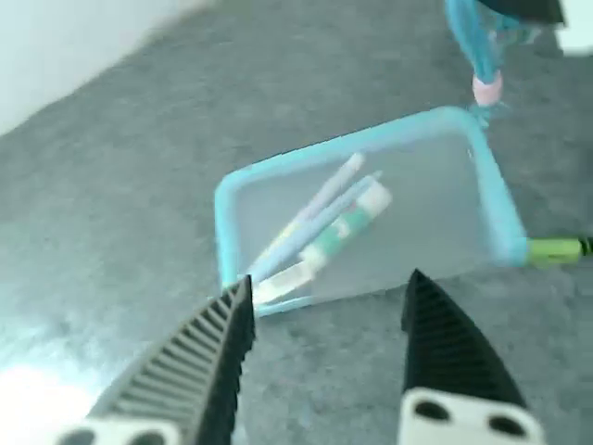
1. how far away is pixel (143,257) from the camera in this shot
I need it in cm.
34.7 cm
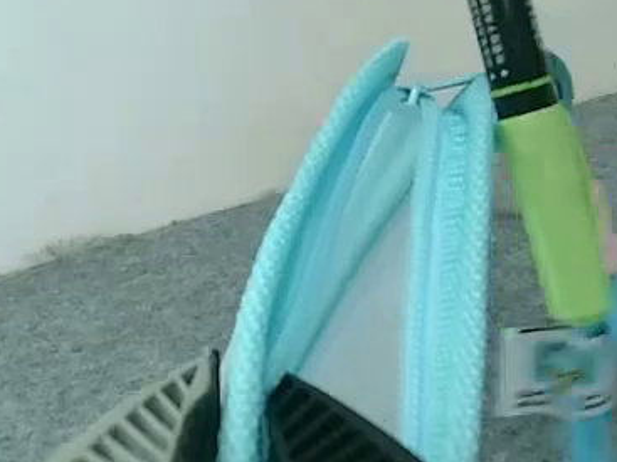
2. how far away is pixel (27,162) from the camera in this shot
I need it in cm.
46.4 cm
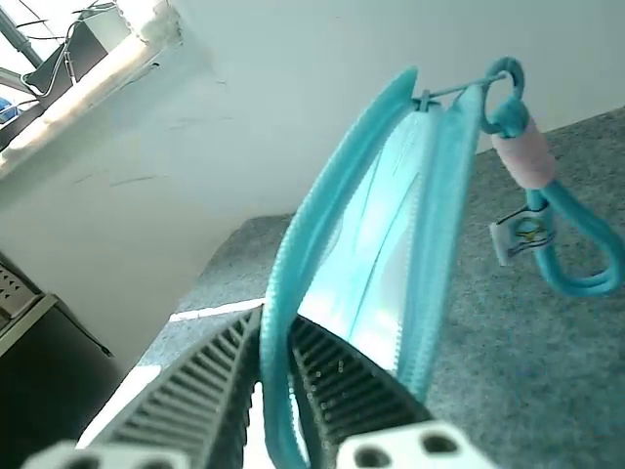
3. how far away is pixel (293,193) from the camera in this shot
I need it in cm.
53.9 cm
